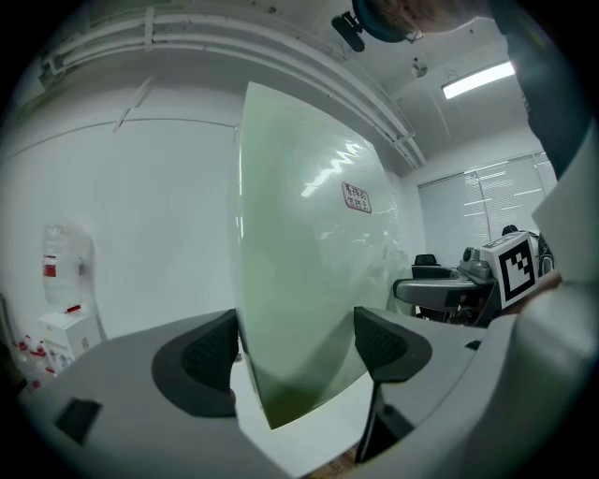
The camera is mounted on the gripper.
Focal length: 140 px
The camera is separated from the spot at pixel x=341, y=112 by 148.9 centimetres.
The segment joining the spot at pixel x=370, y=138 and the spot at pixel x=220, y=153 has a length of 224.7 centimetres.
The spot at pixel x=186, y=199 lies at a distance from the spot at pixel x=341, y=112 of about 208.7 centimetres.
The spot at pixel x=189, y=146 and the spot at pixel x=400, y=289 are 120.0 centimetres apart.
